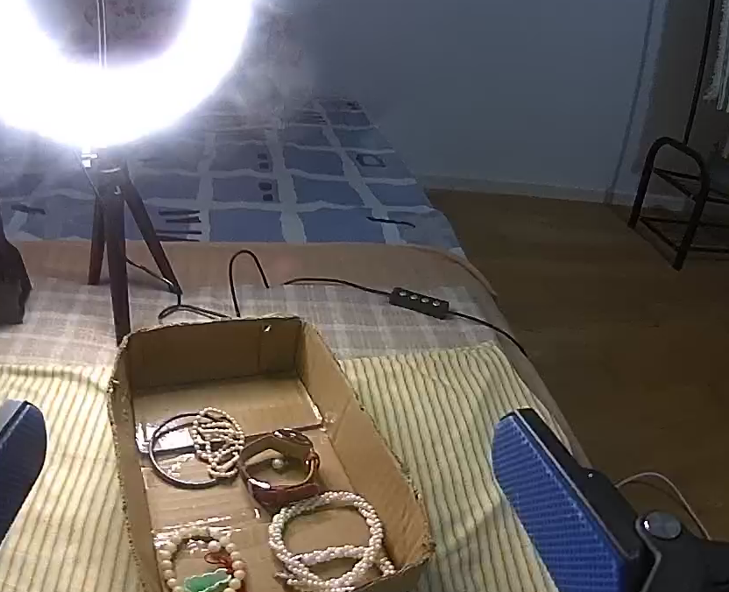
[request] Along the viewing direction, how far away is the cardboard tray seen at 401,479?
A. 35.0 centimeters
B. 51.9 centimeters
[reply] A.
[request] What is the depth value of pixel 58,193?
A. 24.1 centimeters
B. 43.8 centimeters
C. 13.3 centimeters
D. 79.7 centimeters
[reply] D.
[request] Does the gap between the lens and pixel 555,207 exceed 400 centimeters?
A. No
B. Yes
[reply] A.
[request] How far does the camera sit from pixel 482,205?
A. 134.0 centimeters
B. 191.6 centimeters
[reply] B.
